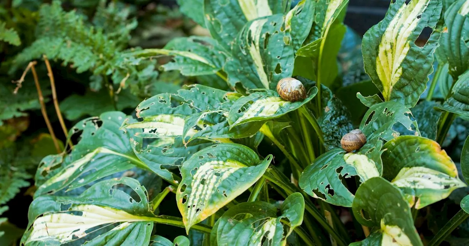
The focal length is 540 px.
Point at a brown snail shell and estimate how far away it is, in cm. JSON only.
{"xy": [291, 89], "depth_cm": 49.2}
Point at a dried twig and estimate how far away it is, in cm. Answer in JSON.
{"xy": [55, 99], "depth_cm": 79.5}
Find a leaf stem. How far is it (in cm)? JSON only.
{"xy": [44, 107], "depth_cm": 83.0}
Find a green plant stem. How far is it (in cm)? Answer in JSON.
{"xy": [179, 223], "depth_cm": 51.9}
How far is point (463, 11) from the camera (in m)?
0.555
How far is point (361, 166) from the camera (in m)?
0.440
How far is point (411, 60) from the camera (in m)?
0.492
